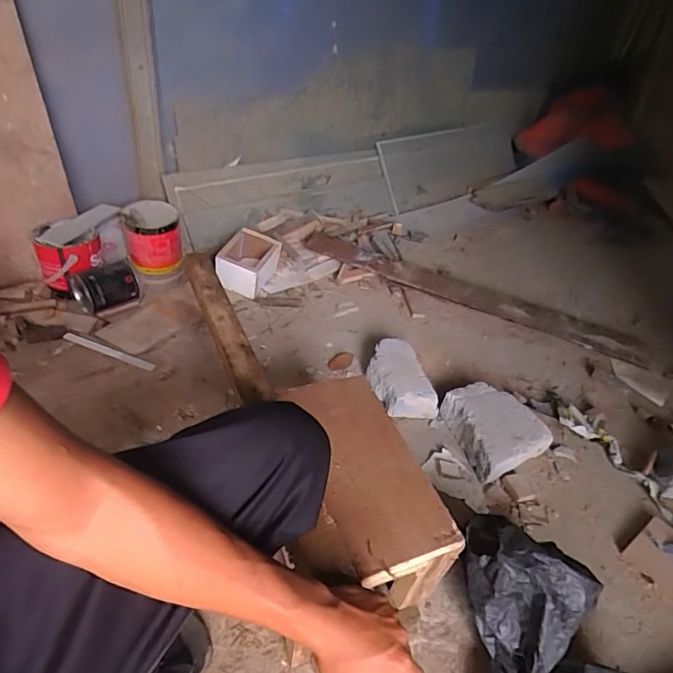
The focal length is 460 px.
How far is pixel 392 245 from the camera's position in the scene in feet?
5.488

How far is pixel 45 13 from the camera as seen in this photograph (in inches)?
40.29

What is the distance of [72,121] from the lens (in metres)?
1.159

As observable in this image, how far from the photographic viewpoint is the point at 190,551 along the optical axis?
0.358 m

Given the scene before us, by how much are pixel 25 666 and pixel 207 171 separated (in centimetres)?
131.6

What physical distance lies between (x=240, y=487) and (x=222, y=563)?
0.271 feet

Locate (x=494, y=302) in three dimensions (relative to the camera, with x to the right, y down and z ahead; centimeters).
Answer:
(49.1, -10.6, 143.8)

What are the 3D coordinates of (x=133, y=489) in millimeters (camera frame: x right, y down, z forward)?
(-152, 114, 345)

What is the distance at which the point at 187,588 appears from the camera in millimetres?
367

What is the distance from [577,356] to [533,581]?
2.735ft

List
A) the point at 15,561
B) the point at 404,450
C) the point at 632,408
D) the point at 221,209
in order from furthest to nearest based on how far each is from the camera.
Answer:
the point at 221,209
the point at 632,408
the point at 404,450
the point at 15,561

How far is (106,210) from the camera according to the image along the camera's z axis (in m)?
1.268

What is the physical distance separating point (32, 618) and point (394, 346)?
2.854ft

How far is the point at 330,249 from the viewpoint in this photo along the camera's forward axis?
151.7cm

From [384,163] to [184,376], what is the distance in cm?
130.3

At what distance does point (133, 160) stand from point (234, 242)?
0.349 metres

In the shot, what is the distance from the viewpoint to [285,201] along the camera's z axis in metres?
1.569

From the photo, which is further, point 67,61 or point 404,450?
point 67,61

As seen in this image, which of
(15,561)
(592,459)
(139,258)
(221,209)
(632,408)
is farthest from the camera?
(221,209)

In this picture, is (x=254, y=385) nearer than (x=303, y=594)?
No

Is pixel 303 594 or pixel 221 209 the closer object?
pixel 303 594

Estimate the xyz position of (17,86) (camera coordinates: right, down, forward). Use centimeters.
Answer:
(-70.3, -55.1, 101.9)

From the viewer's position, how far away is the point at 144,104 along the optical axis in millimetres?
1259
